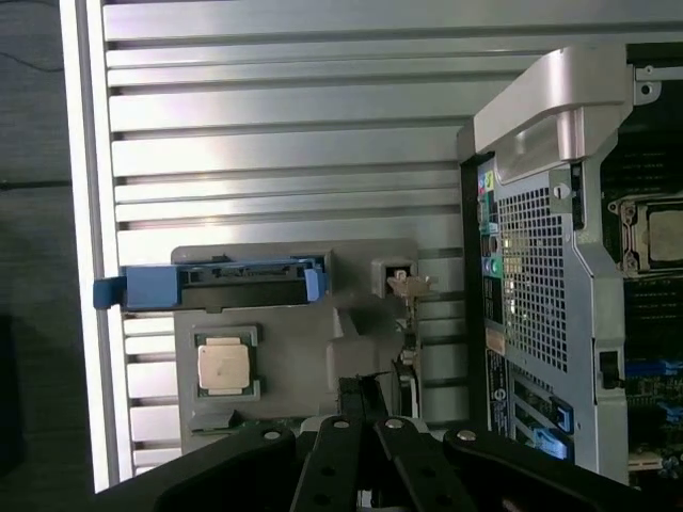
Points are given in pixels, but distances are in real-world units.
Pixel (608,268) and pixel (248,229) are 0.275 m apart.
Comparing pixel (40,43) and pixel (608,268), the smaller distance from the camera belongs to pixel (608,268).
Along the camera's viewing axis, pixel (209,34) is 0.372 m out.
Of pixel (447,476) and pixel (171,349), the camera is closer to pixel (447,476).
